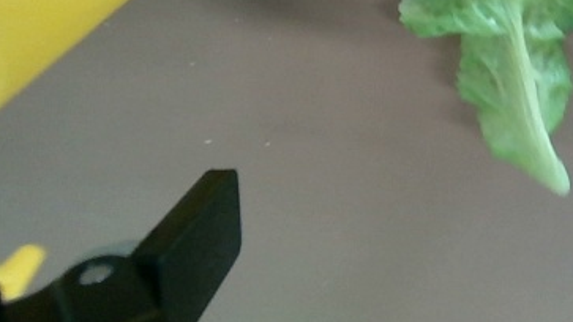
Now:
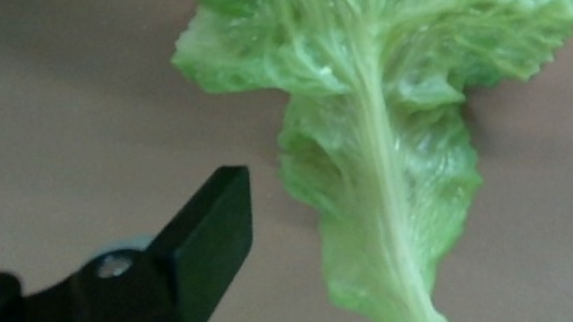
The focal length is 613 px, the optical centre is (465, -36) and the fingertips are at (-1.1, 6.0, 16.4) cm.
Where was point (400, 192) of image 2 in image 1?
[533, 90]
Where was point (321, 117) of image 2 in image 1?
[485, 48]
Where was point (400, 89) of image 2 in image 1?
[530, 30]
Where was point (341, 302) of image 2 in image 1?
[499, 153]
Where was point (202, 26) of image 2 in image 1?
out of view
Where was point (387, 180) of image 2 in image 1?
[528, 83]
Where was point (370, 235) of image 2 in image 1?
[517, 115]
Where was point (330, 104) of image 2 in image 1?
[490, 41]
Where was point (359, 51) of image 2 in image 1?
[510, 9]
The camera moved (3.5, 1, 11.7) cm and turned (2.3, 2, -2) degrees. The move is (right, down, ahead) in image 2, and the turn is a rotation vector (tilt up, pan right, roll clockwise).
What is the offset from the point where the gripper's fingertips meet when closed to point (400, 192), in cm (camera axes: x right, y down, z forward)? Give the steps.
In image 1: (533, 90)
Lens distortion: small
Corrected for the turn = (533, 90) rotated by (-2.3, -2, 2) degrees = (507, 117)
Shift in x = 507 − 400 = 107 px
Pixels from centre = 507 − 465 = 42 px
Depth = (focal length × move right − pixels from centre × move ahead) / shift = (613 × 3.5 − 42 × 11.7) / 107 = (2145.5 − 491.4) / 107 = 1654.1 / 107 = 15.5 cm
Right of the camera = (x − centre x) × depth / focal length = (400 − 465) × 15.5 / 613 = -1.6 cm
Down from the camera = (y − centre y) × depth / focal length = (192 − (-36)) × 15.5 / 613 = 5.8 cm
Offset = (right, down, depth) − fingertips = (-1.6, 5.8, 15.5) − (-1.1, 6.0, 16.4) = (-0.5, -0.2, -0.9) cm
Between the fingers? yes
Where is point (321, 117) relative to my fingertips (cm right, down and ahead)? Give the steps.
In image 1: (485, 48)
Lens distortion: small
Corrected for the turn = (485, 48) rotated by (-2.3, -2, 2) degrees = (460, 73)
Shift in x = 460 − 321 = 139 px
Pixels from centre = 460 − 465 = -5 px
Depth = (focal length × move right − pixels from centre × move ahead) / shift = (613 × 3.5 − (-5) × 11.7) / 139 = (2145.5 − (-58.5)) / 139 = 2204 / 139 = 15.9 cm
Right of the camera = (x − centre x) × depth / focal length = (321 − 465) × 15.9 / 613 = -3.7 cm
Down from the camera = (y − centre y) × depth / focal length = (117 − (-36)) × 15.9 / 613 = 4.0 cm
Offset = (right, down, depth) − fingertips = (-3.7, 4.0, 15.9) − (-1.1, 6.0, 16.4) = (-2.6, -2.0, -0.5) cm
Between the fingers? no
